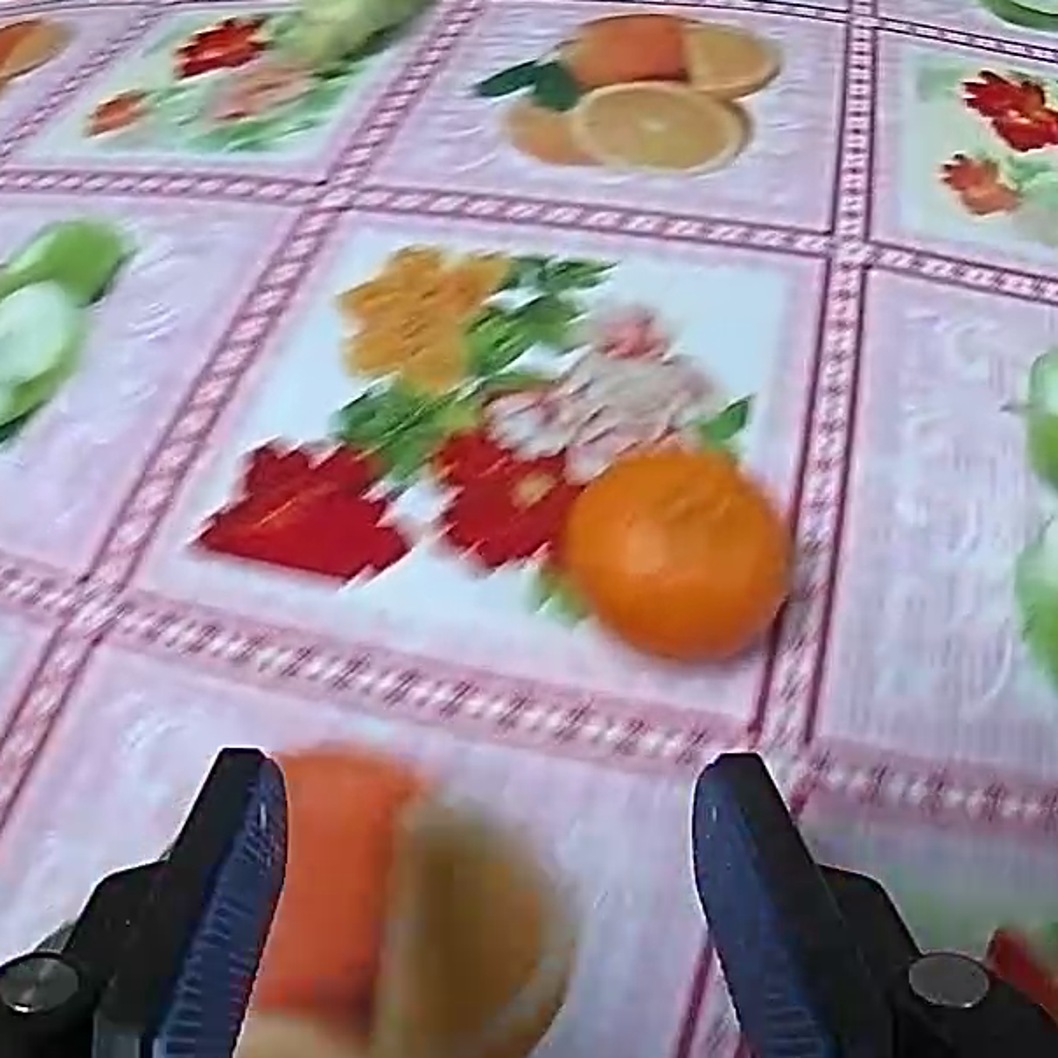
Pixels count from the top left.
i wonder if the orange at (673, 547) is wider than 3 inches no
